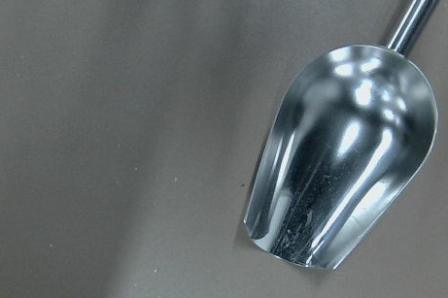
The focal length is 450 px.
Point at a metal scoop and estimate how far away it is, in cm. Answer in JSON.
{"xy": [352, 135], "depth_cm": 28.5}
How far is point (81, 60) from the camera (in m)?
0.293
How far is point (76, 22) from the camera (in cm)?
29.1
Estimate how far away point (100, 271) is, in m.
0.302
